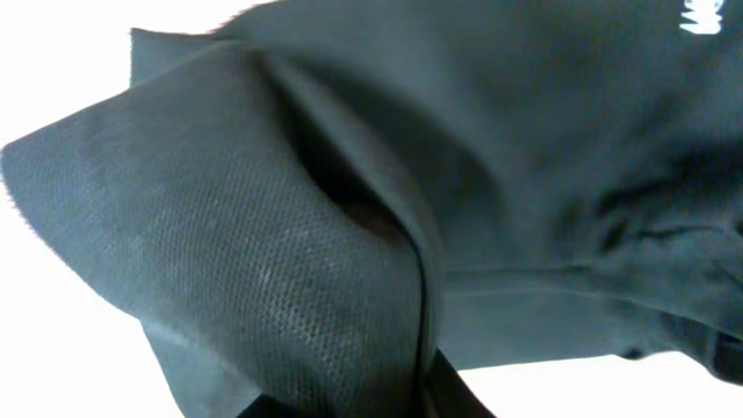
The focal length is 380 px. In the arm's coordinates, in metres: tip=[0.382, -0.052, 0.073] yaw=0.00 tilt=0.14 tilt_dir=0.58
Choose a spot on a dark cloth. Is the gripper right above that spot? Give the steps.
Dark cloth: pixel (261, 192)
Spot straight below the gripper: (351, 223)
Error right in the image ≈ -0.024 m
Error up in the image ≈ 0.038 m
Image right, in the arm's axes = (cos(yaw), sin(yaw)) = (cos(0.00), sin(0.00)) = (1.000, 0.000)
Image up, in the arm's axes = (-sin(yaw), cos(yaw)) = (0.000, 1.000)
Move = error right × image right + error up × image up = -0.024 × (1.000, 0.000) + 0.038 × (0.000, 1.000) = (-0.024, 0.038) m
New position = tip + move = (0.382, -0.052) + (-0.024, 0.038) = (0.358, -0.014) m
Distance to move = √((-0.024)² + 0.038²) = 0.045 m
Lined up (within 0.02 m)? 0.045 ≥ 0.02, so no
